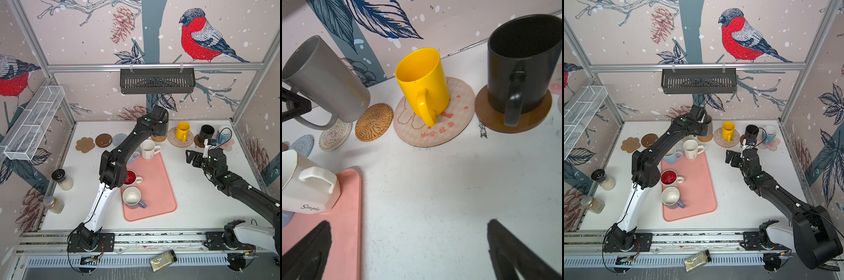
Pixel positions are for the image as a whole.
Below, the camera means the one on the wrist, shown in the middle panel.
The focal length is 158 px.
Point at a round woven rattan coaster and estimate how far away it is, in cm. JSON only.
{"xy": [374, 121], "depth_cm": 38.6}
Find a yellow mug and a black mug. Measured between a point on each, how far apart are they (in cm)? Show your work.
Yellow mug: at (422, 82), depth ≈ 24.4 cm
Black mug: at (525, 60), depth ≈ 17.5 cm
Difference across the image ≈ 10.9 cm
Depth difference = 24.4 - 17.5 = 6.9 cm
Distance = √(difference across the image² + depth difference²) = √(10.9² + 6.9²) = 12.9 cm
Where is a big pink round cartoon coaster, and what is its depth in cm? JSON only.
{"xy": [452, 121], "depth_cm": 29.8}
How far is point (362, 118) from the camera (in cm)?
41.1
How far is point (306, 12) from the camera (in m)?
0.384
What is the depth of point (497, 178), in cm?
22.3
